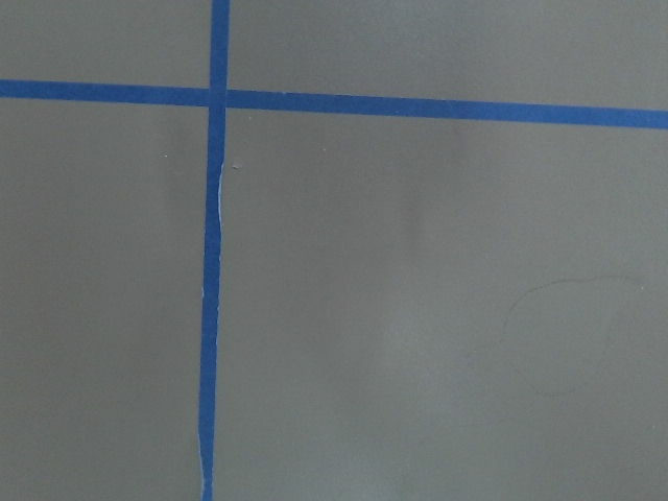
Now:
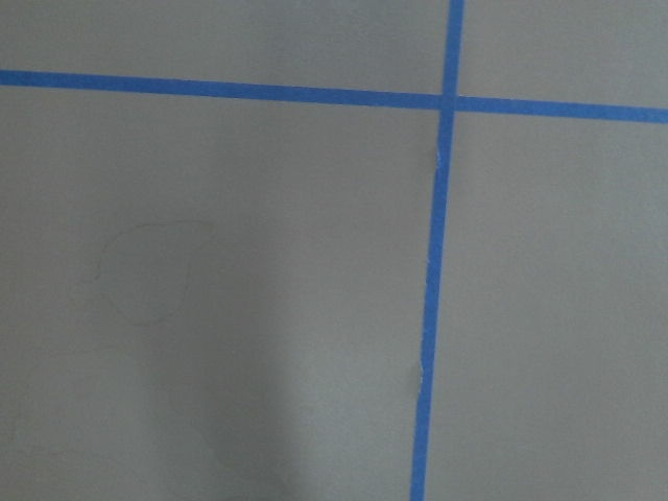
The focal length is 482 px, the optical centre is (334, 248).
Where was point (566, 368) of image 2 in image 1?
out of view
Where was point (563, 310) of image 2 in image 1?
out of view
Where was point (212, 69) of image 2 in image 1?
out of view
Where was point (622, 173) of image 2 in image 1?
out of view
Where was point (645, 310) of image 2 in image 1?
out of view
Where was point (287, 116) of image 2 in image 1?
out of view
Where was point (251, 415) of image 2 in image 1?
out of view
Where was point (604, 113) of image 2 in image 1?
out of view
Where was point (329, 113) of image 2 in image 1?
out of view
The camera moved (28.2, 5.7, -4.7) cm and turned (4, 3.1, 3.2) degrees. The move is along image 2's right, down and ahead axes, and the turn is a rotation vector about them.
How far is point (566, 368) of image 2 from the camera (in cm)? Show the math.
Match in image 1: out of view, so can't triangulate
Depth by eye ≈ 34.9 cm
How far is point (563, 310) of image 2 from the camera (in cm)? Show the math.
Match in image 1: out of view, so can't triangulate
Depth by eye ≈ 34.7 cm
